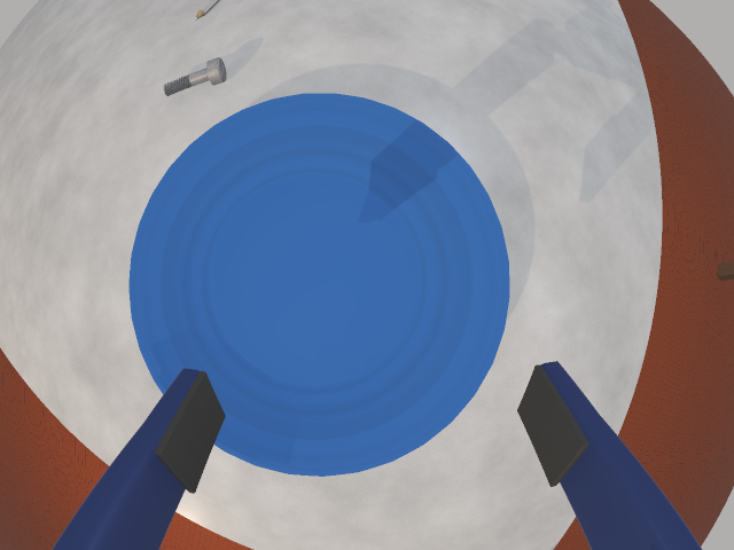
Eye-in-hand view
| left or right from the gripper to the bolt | left |
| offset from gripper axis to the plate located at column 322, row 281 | left by 2.3 cm and up by 0.9 cm |
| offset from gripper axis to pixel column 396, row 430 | right by 1.3 cm and down by 4.6 cm |
